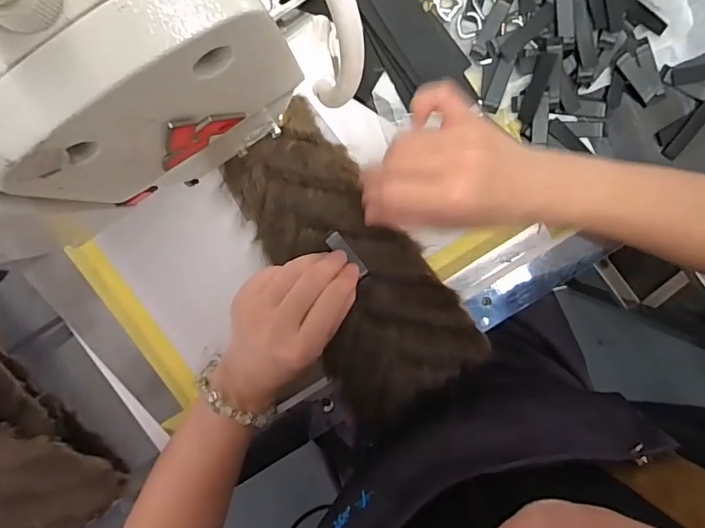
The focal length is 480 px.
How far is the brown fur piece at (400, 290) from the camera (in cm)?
38.7
